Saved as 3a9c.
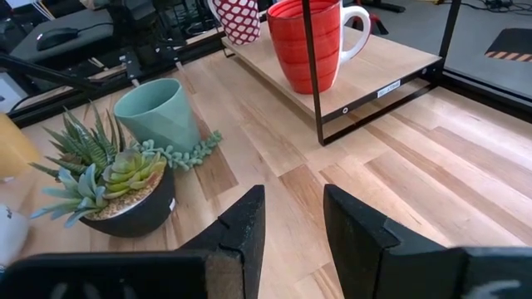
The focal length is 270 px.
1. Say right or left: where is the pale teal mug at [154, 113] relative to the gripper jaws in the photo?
Left.
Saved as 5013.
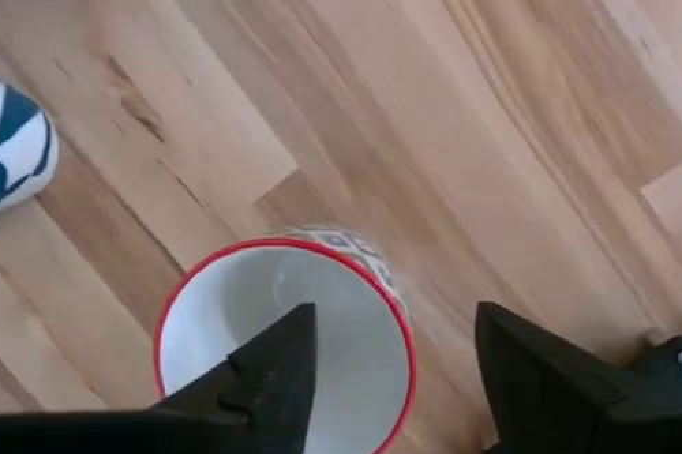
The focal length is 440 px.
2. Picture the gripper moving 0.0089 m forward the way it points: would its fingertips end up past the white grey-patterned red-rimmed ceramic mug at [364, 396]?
No.
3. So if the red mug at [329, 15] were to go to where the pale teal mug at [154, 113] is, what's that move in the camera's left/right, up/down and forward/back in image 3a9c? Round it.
0.20 m left, then 0.10 m down, then 0.03 m forward.
